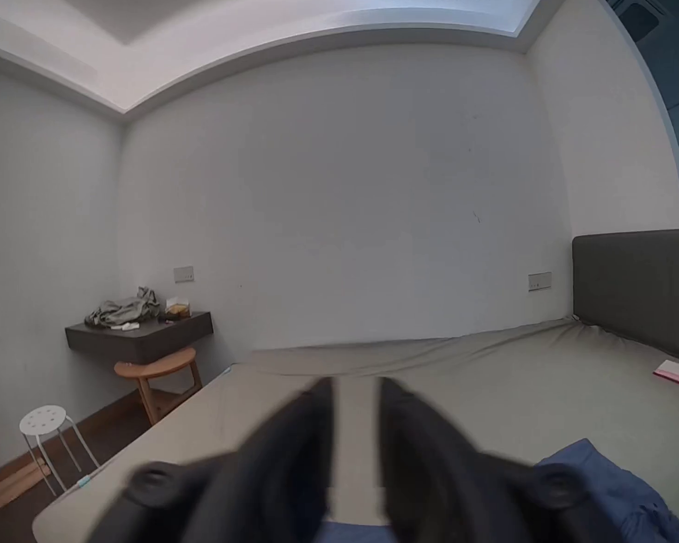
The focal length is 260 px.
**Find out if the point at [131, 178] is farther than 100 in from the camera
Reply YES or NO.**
NO.

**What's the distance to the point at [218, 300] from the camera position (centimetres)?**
152.8 cm.

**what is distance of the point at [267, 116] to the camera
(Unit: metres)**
1.405 m.

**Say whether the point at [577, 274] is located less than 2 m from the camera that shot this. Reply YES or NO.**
YES.

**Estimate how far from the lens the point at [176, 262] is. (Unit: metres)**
1.558 m.

